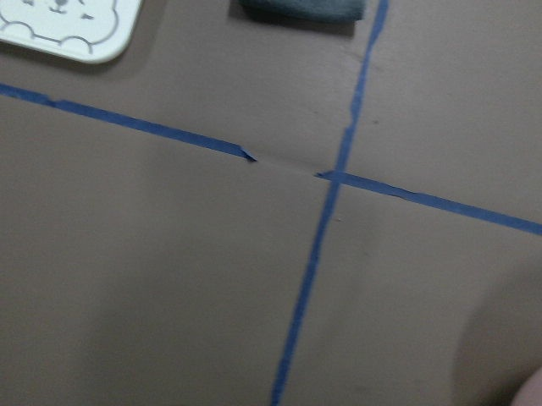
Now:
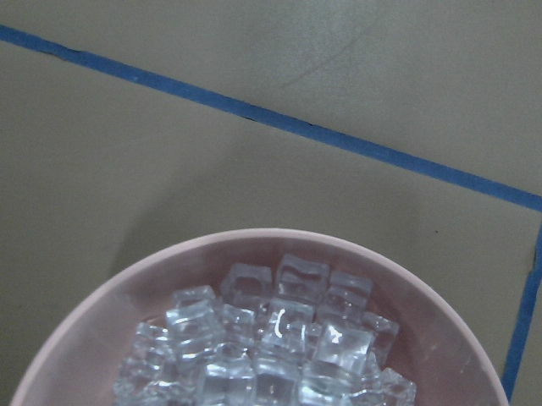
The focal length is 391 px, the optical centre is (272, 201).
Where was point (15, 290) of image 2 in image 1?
[396, 373]
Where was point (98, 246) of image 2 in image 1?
[451, 337]
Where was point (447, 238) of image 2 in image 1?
out of view
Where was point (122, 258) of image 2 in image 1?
[468, 345]
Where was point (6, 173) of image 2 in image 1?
[379, 287]
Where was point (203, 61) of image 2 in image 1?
[508, 195]
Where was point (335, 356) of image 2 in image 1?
out of view
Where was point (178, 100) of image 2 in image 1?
[493, 225]
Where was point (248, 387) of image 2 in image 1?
out of view
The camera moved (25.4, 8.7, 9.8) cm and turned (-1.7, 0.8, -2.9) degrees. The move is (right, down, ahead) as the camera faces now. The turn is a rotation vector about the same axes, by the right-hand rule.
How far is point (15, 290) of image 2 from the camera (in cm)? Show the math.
In image 1: (396, 373)
Lens distortion: small
Without the rotation = (396, 373) rotated by (1.7, -0.8, 2.9) degrees = (380, 364)
Parallax in x = 380 - 15 = 365 px
Pixels from centre = 380 - 272 = 108 px
Depth = (focal length * move right - pixels from centre * move ahead) / parallax = (391 * 25.4 - 108 * 9.8) / 365 = (9931.4 - 1058.4) / 365 = 8873 / 365 = 24.3 cm
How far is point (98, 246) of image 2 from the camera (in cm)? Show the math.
In image 1: (451, 337)
Lens distortion: small
Without the rotation = (451, 337) rotated by (1.7, -0.8, 2.9) degrees = (436, 332)
Parallax in x = 436 - 98 = 338 px
Pixels from centre = 436 - 272 = 164 px
Depth = (focal length * move right - pixels from centre * move ahead) / parallax = (391 * 25.4 - 164 * 9.8) / 338 = (9931.4 - 1607.2) / 338 = 8324.2 / 338 = 24.6 cm
